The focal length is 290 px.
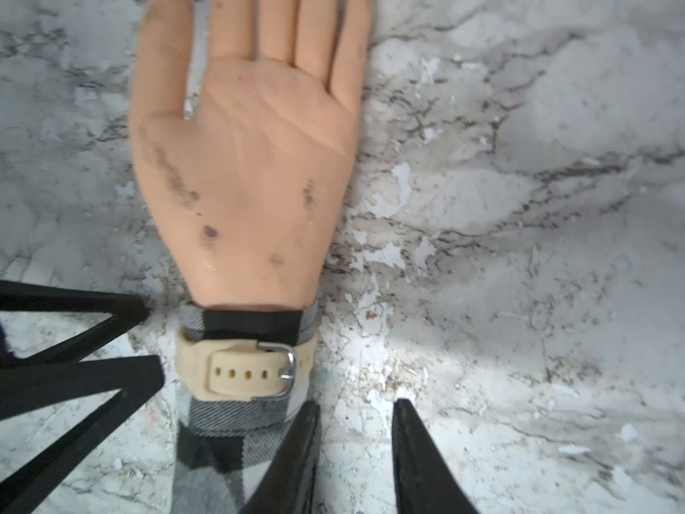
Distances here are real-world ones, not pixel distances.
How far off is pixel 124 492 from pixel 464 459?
0.228 metres

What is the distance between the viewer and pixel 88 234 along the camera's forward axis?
185mm

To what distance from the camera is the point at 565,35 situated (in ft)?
0.364

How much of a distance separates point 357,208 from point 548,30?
101 millimetres

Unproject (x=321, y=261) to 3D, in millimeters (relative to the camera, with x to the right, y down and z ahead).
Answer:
(-9, 2, 125)

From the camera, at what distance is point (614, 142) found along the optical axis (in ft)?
0.361

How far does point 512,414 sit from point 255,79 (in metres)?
0.172

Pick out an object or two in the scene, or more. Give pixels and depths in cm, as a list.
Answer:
- checked sleeve (242, 414): 11.0 cm
- watch (246, 370): 10.9 cm

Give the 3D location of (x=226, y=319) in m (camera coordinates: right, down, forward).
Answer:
(-0.043, 0.022, 0.109)

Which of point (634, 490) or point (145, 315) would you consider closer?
point (634, 490)

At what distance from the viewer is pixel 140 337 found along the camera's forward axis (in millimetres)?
182

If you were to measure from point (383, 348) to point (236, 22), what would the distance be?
0.480ft

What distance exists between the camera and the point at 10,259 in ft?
0.677

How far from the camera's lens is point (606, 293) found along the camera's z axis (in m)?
0.116

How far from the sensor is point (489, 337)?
0.424ft

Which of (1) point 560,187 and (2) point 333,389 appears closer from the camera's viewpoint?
(1) point 560,187

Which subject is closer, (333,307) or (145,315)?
(333,307)

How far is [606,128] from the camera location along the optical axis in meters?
0.110
